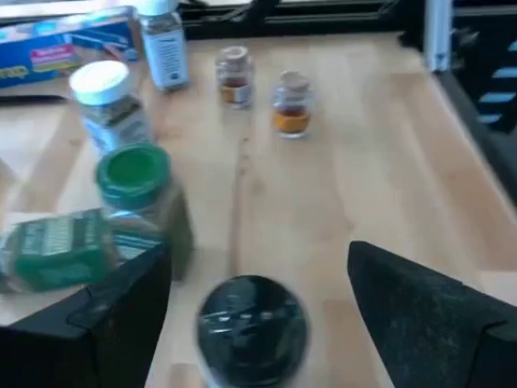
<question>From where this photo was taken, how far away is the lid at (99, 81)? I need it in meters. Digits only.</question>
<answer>0.265</answer>
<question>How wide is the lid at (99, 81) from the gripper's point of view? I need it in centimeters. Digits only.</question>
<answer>4.4</answer>
